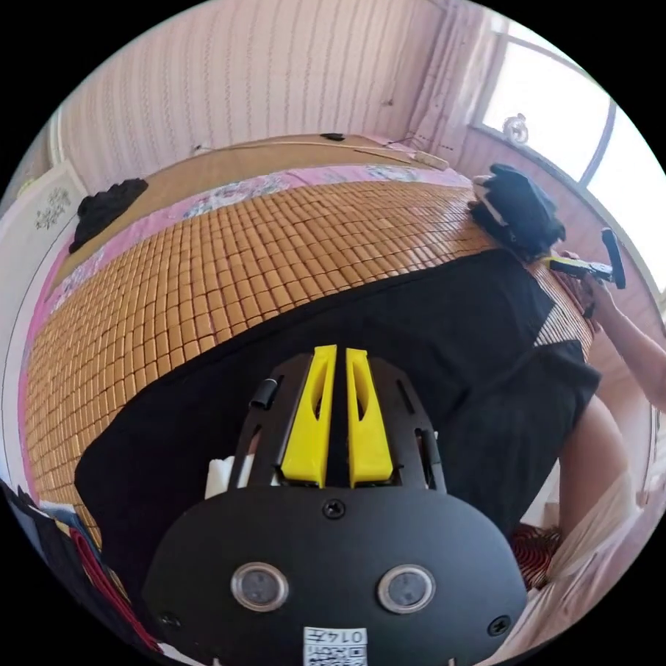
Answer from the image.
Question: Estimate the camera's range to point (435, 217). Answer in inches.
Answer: Approx. 23.2 in.

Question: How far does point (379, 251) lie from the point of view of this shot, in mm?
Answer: Approx. 457 mm.

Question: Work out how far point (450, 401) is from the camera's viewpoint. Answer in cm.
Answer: Approx. 27.0 cm.

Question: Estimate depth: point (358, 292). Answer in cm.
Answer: Approx. 37.5 cm.

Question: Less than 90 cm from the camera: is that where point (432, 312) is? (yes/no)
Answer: Yes.

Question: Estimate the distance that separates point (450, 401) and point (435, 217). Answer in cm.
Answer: Approx. 61.1 cm.

